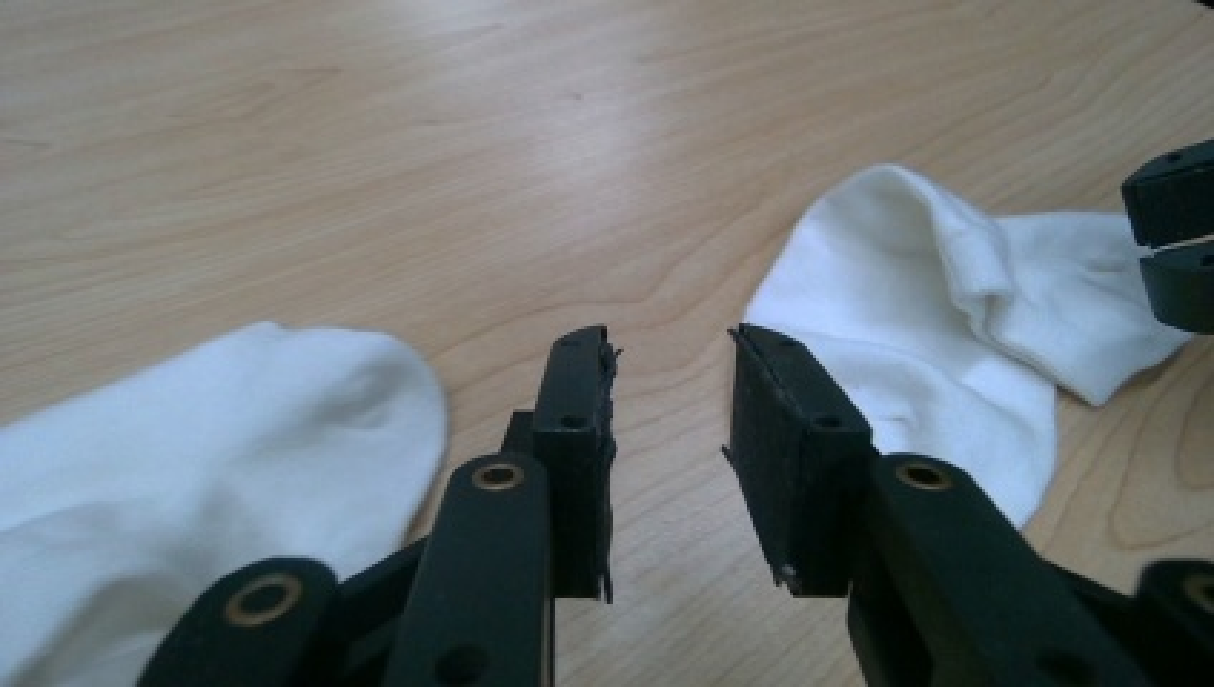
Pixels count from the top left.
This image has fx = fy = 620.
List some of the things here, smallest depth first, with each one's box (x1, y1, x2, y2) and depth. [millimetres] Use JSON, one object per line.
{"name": "white sock", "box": [0, 323, 447, 684], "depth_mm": 119}
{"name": "white sock", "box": [744, 166, 1188, 524], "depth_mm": 167}

